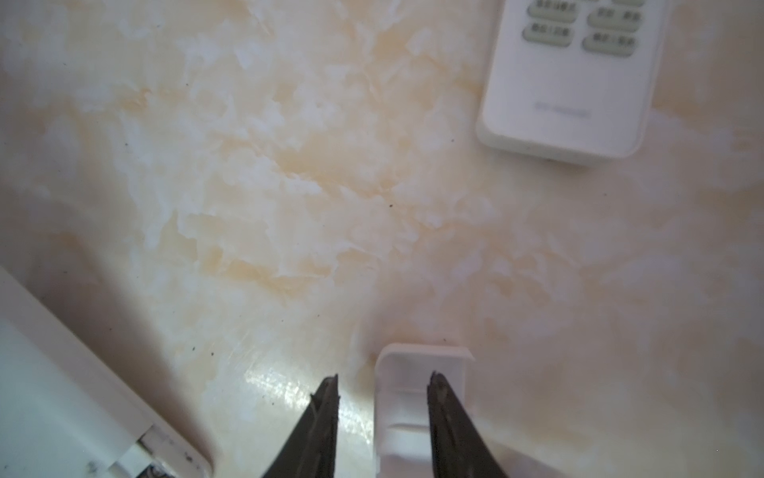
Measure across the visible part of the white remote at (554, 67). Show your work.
Actual size ≈ 5.4 cm
Edge pixels: (492, 54), (653, 89)
Apparent size = √((653 − 492)² + (89 − 54)²) = 165 px
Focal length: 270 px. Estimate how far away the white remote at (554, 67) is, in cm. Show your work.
Depth = focal length × actual size / apparent size = 270 × 5.4 / 165 = 8.8 cm
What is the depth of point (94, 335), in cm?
13.0
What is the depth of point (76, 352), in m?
0.118
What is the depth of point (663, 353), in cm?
10.5
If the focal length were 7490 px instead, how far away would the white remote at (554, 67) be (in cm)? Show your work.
Depth = focal length × actual size / apparent size = 7490 × 5.4 / 165 = 245.1 cm
